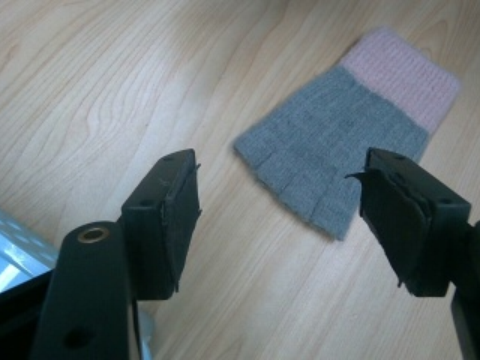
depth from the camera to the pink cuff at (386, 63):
26 cm.
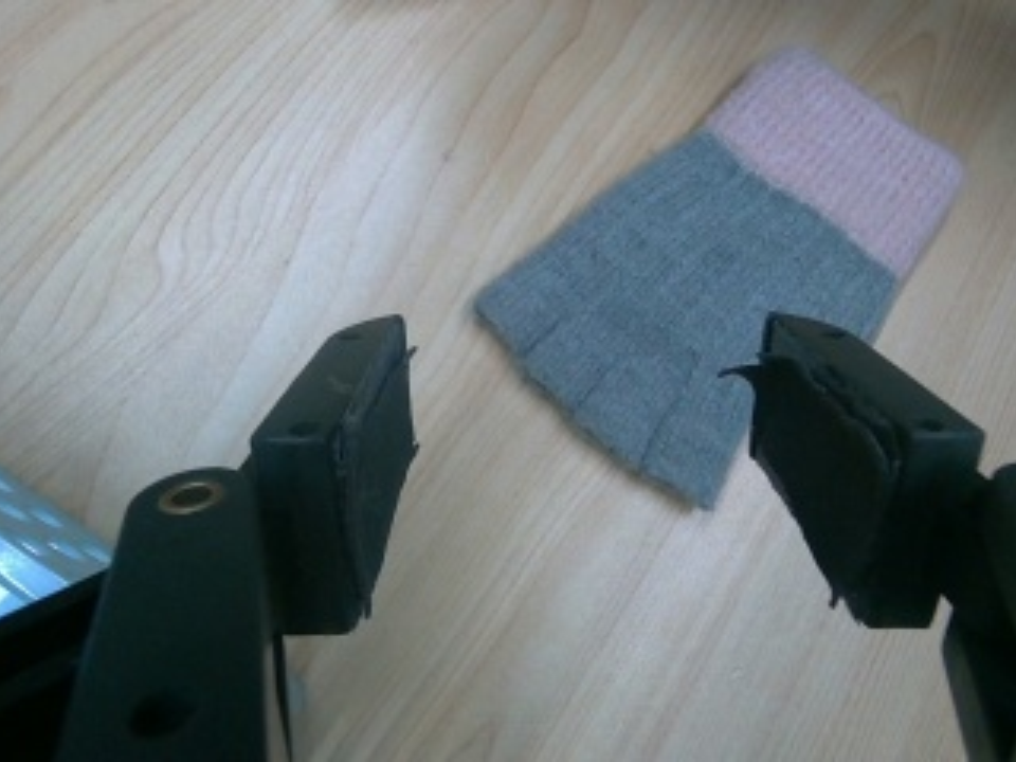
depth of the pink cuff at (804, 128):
25 cm.
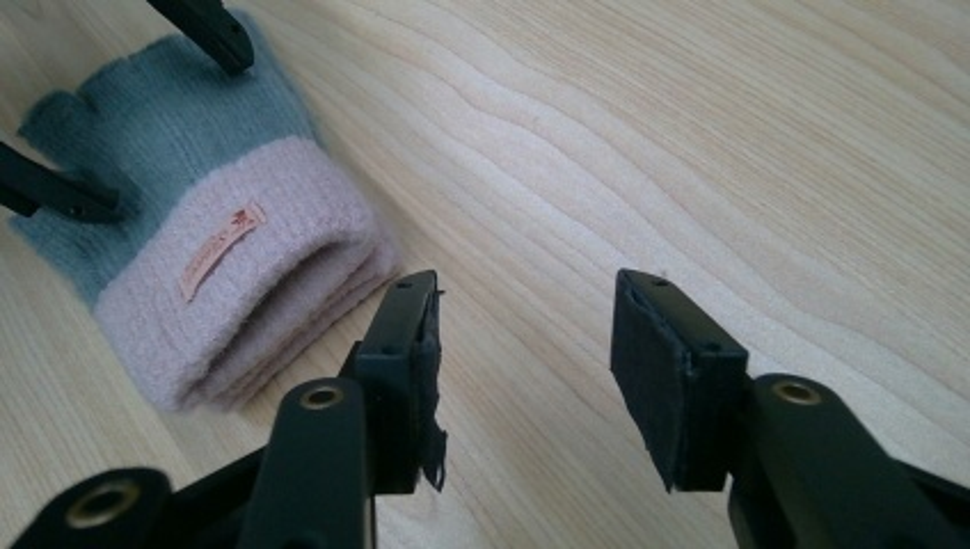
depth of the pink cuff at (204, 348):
13 cm.
